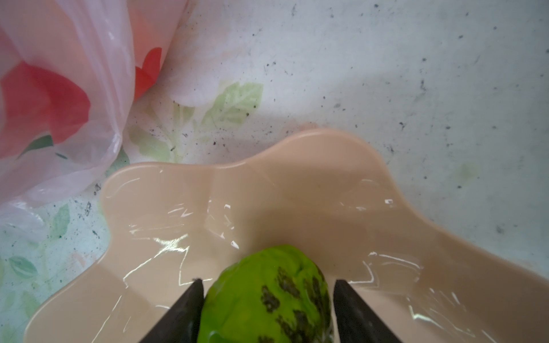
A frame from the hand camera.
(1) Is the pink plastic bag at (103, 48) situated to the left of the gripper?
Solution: yes
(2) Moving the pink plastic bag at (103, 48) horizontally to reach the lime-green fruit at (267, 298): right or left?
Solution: right
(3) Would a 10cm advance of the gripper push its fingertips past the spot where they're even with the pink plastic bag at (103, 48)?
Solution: yes
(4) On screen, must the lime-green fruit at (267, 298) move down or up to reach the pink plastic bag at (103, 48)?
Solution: up
